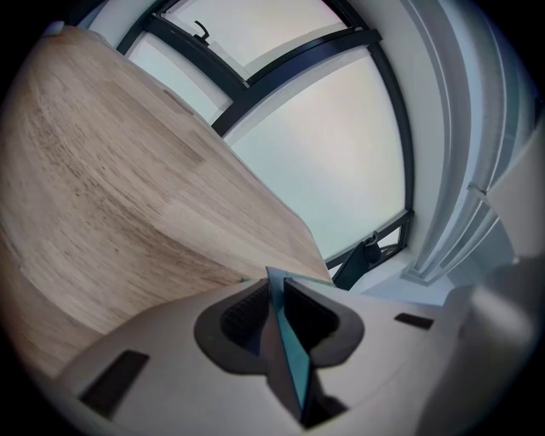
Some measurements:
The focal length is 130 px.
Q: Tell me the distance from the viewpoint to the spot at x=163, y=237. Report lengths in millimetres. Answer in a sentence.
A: The spot at x=163, y=237 has a depth from the camera of 82 mm.
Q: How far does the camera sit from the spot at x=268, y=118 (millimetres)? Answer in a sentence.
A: The picture puts the spot at x=268, y=118 at a depth of 590 mm.
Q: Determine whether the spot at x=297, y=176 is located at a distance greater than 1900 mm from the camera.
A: Nope
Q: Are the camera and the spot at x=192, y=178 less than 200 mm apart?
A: Yep
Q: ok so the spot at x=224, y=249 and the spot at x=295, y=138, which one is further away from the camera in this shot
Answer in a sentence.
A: Of the spot at x=224, y=249 and the spot at x=295, y=138, the one farther from the camera is the spot at x=295, y=138.
